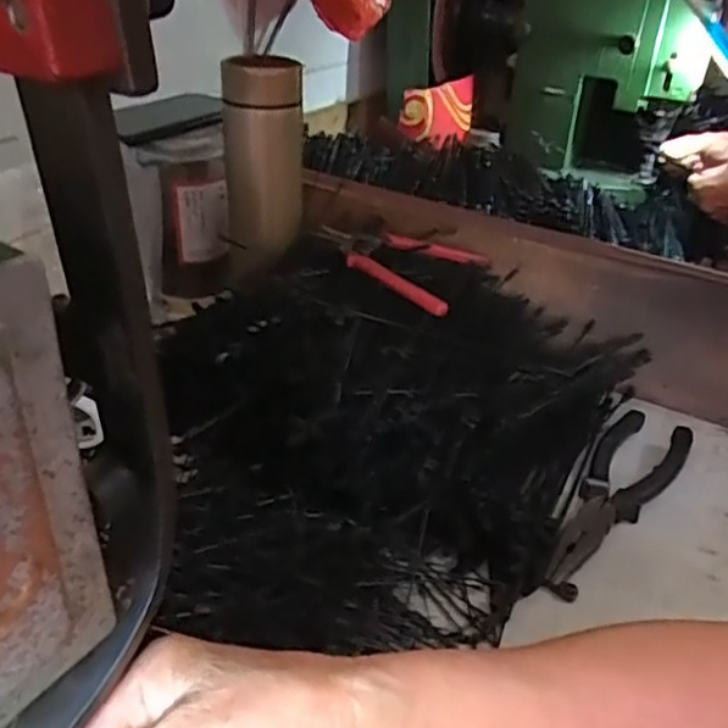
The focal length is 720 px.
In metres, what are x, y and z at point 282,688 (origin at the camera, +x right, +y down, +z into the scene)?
(-0.027, 0.110, 0.246)

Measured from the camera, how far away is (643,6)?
2.700 feet

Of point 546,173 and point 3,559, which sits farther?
point 546,173

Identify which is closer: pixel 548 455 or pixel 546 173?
pixel 548 455

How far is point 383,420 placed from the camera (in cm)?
43.0

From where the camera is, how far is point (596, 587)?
415 millimetres

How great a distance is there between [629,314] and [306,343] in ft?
0.85

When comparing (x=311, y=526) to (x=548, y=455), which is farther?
(x=548, y=455)

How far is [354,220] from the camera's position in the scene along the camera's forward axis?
64.2 centimetres

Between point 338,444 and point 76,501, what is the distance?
0.24 metres

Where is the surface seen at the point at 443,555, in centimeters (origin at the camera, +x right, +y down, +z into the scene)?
(4.7, 11.3, 42.7)

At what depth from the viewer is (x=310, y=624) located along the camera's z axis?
366 mm

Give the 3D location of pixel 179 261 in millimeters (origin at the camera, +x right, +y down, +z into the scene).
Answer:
(-169, -94, 668)

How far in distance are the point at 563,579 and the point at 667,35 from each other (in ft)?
2.26

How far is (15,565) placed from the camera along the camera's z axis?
0.553ft

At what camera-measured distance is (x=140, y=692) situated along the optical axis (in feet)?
0.85

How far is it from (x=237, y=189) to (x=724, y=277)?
0.39m

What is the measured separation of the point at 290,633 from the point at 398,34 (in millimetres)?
745

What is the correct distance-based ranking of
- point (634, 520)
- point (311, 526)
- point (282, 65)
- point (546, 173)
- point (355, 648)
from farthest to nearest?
point (546, 173)
point (282, 65)
point (634, 520)
point (311, 526)
point (355, 648)

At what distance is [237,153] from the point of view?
0.58 meters

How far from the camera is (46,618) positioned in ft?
0.60

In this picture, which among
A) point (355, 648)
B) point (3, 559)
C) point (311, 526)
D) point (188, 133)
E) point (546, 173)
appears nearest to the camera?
point (3, 559)

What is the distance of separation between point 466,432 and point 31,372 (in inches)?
12.24
